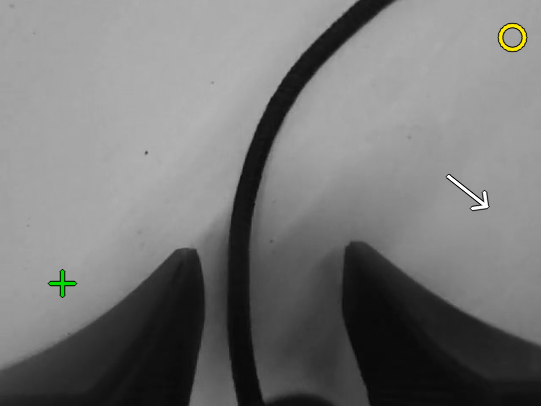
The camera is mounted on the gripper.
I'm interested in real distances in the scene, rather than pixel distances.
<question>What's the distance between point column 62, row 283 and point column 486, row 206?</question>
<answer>approximately 5.9 inches</answer>
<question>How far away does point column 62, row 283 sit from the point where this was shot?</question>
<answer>approximately 6.1 inches</answer>
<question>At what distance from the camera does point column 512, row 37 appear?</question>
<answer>approximately 5.4 inches</answer>
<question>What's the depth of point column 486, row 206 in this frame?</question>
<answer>approximately 5.3 inches</answer>
